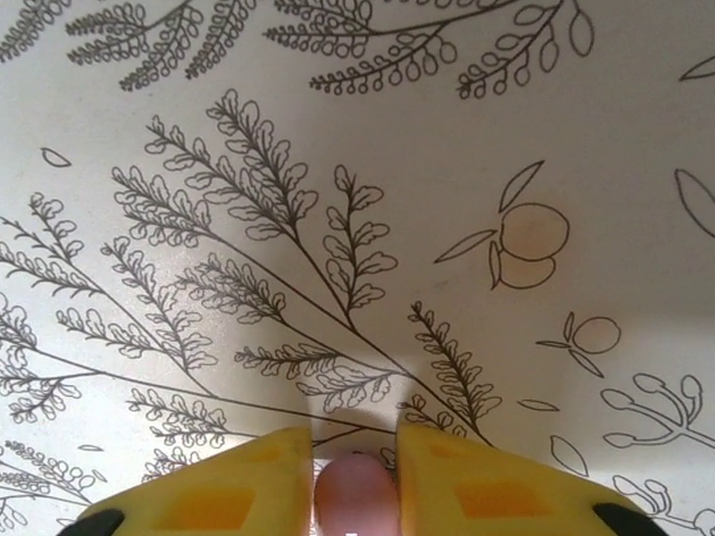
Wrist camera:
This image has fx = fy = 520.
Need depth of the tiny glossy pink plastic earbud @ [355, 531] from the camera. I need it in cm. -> Approx. 9 cm.
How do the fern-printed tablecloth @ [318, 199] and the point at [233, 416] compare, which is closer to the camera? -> The fern-printed tablecloth @ [318, 199].
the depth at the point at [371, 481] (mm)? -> Approx. 91 mm.
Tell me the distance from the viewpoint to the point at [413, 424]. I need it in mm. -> Approx. 90 mm.
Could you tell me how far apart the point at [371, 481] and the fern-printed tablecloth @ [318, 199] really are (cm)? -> Approx. 5 cm.
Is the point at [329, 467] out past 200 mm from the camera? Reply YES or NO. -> NO.
